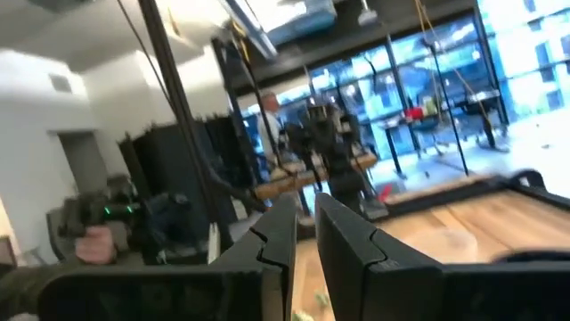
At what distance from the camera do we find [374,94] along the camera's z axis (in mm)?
4143

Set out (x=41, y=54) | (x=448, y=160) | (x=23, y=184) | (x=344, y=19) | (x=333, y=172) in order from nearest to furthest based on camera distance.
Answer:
(x=333, y=172)
(x=23, y=184)
(x=41, y=54)
(x=448, y=160)
(x=344, y=19)

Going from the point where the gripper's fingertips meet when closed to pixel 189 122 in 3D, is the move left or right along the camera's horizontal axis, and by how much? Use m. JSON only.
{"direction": "left", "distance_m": 0.268}

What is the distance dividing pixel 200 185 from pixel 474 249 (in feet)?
2.066

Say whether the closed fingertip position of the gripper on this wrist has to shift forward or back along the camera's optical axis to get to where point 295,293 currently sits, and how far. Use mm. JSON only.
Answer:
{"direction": "forward", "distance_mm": 422}

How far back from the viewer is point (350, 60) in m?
4.130

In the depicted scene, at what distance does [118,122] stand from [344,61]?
10.131ft

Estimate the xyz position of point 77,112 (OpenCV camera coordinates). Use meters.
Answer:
(-2.369, -0.535, 3.306)

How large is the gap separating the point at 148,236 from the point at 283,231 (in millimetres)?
875

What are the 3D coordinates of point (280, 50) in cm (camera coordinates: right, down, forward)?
(-3.8, -159.8, 425.0)

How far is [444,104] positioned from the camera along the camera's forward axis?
3979mm

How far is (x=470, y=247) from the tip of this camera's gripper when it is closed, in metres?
0.423

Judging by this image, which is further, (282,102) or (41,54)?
(282,102)

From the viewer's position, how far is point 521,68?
3.855m

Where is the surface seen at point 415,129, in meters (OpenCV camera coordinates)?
(1.877, -0.421, 4.110)

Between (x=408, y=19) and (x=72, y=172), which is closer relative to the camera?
(x=72, y=172)

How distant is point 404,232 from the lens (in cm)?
63.5

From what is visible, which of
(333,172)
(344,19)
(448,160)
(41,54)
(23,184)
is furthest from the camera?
(344,19)

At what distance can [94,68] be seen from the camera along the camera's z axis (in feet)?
11.283

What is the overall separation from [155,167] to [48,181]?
1.202 metres

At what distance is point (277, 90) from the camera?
169.64 inches

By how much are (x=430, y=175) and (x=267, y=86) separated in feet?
8.299

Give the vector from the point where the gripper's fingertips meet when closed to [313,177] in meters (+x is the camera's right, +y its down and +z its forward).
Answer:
(0.176, 0.095, 1.678)

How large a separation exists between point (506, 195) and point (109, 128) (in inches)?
151.26

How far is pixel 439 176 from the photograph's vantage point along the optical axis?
329.8 centimetres

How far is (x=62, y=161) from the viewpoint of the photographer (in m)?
3.009

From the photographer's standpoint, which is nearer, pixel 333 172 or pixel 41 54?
pixel 333 172
